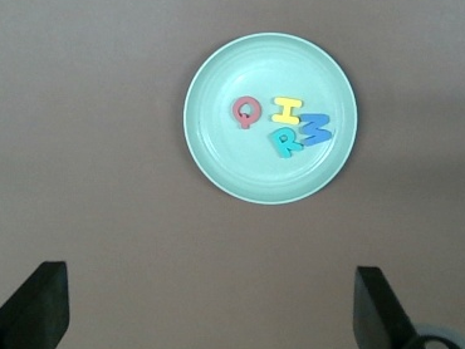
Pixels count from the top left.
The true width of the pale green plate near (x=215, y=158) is 20.0 cm.
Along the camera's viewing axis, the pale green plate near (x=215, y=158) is 58.5 cm out.
